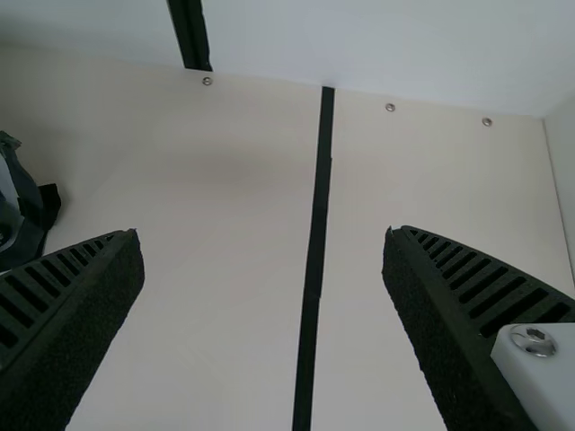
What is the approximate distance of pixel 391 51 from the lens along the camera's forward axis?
428mm

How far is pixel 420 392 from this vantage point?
0.358m

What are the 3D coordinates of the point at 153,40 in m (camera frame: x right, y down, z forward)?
(-0.174, -0.225, 0.453)

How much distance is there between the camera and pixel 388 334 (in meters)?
0.377

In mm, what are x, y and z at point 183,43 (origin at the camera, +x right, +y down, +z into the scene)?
(-134, -220, 450)

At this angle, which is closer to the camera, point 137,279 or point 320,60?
point 137,279

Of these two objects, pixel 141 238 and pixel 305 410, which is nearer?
pixel 305 410

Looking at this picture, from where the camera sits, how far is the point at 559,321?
7.2cm

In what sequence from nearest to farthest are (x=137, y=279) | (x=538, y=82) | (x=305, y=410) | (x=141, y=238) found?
(x=137, y=279), (x=305, y=410), (x=141, y=238), (x=538, y=82)

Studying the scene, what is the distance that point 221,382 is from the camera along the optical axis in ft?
1.140

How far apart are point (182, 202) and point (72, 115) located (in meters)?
0.193

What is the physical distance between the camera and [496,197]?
17.71 inches

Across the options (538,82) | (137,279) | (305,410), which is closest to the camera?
(137,279)

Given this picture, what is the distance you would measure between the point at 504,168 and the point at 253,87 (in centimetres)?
35.5

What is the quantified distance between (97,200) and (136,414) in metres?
0.233

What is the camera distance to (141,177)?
423 millimetres

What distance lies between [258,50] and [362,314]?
34.6cm

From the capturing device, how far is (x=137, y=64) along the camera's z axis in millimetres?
486

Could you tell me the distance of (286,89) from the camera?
487 millimetres

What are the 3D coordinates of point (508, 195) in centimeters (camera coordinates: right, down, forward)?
(28.4, -2.5, 45.2)

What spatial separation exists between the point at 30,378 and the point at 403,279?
8.6 cm

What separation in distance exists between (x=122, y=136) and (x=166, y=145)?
2.27 inches

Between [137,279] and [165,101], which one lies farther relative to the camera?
[165,101]
